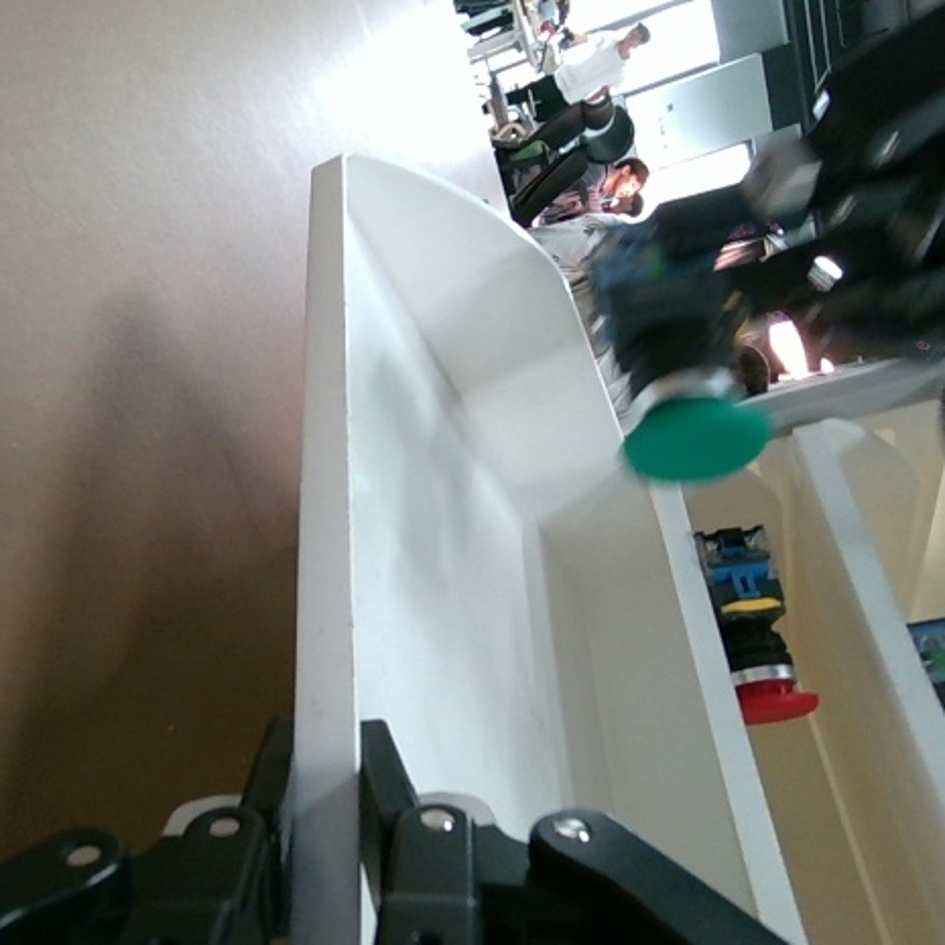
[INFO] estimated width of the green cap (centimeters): 4.7
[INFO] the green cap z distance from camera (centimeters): 26.2
